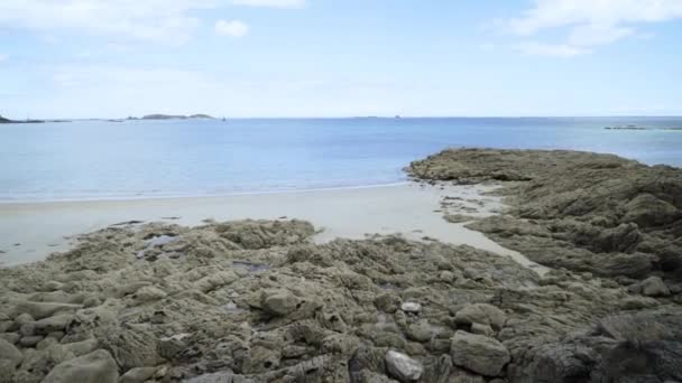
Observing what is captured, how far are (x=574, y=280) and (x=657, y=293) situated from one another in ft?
3.19

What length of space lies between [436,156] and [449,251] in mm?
19961

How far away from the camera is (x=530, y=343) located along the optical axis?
3.88 metres

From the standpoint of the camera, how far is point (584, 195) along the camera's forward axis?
9.88m

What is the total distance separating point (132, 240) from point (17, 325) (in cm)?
409

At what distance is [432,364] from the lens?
12.8ft

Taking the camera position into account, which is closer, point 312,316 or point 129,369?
point 129,369

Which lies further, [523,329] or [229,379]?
[523,329]

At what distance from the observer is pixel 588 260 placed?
270 inches

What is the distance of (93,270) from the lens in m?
6.65

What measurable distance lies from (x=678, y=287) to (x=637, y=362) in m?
3.79

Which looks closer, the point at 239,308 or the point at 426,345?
the point at 426,345

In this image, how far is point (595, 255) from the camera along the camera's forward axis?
274 inches

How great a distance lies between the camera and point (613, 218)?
837 cm

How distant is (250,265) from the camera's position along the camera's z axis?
6.98 metres

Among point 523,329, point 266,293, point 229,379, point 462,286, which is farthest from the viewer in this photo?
point 462,286

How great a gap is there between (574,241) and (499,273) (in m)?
2.35

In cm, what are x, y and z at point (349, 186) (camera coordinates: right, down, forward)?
(39, -24, 1967)

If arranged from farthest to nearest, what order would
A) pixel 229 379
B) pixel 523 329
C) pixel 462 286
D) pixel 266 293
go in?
pixel 462 286, pixel 266 293, pixel 523 329, pixel 229 379

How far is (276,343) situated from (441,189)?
42.5 feet

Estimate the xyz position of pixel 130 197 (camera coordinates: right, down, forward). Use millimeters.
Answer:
(-8188, 240, 16344)

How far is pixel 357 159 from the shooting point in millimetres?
33562

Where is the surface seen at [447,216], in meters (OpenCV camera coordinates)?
(2.71, 0.64, 10.72)
